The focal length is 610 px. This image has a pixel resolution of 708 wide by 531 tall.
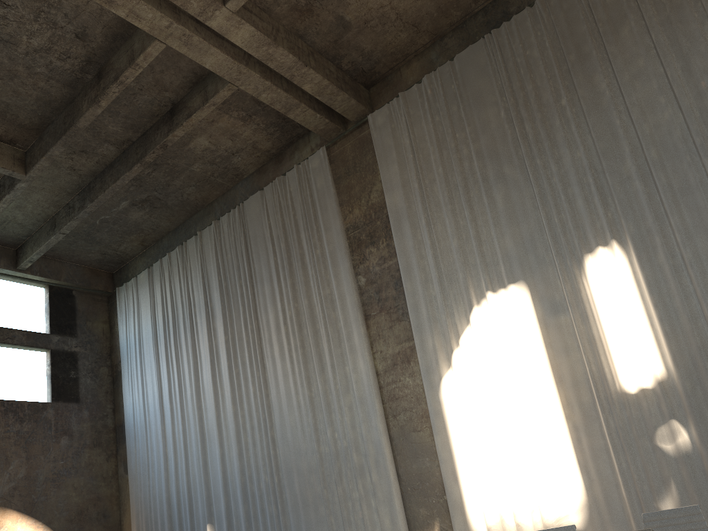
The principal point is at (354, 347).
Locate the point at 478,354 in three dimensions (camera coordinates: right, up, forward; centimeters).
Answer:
(191, -10, 931)

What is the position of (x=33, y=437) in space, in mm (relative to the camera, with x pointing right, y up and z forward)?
(-7452, -2085, 14129)

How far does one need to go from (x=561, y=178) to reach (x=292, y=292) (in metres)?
5.49

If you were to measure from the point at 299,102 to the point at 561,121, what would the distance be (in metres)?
4.64

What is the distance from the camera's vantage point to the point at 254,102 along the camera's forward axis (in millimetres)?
11562

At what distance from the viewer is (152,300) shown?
15190 millimetres

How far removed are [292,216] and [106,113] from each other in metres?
3.86

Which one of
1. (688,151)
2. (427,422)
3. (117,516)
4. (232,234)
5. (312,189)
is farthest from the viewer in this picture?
(117,516)

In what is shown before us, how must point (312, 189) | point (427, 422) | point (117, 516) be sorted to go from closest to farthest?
point (427, 422)
point (312, 189)
point (117, 516)

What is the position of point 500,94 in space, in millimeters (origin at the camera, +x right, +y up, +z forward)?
(2340, 4052, 9721)

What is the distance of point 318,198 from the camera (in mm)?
11989

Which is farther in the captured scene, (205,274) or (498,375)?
(205,274)

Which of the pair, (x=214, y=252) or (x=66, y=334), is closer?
(x=214, y=252)

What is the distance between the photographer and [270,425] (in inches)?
472

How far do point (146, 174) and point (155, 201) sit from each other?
3.47ft

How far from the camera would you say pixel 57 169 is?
1240 centimetres

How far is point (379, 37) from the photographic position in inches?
417

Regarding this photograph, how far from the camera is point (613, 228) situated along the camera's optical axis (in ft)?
27.4

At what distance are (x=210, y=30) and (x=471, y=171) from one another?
4.68m

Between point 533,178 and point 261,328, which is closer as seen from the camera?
point 533,178

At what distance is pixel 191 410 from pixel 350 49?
8111mm

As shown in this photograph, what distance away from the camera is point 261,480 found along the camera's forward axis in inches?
473

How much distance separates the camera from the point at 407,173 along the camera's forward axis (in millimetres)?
10748
